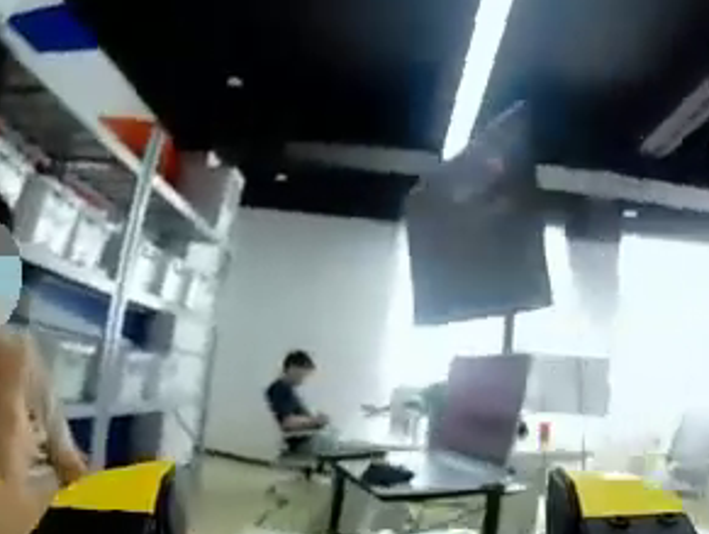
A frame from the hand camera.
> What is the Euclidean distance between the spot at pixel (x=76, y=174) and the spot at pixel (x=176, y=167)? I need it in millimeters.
Around 1266 mm.
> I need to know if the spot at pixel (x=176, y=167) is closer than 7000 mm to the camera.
Yep.
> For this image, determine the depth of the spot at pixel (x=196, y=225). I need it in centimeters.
Around 311.6 cm.
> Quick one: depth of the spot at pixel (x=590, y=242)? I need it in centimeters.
Around 498.8 cm.
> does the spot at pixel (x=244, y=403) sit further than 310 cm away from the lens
Yep.
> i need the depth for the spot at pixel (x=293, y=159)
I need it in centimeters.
Around 412.8 cm.
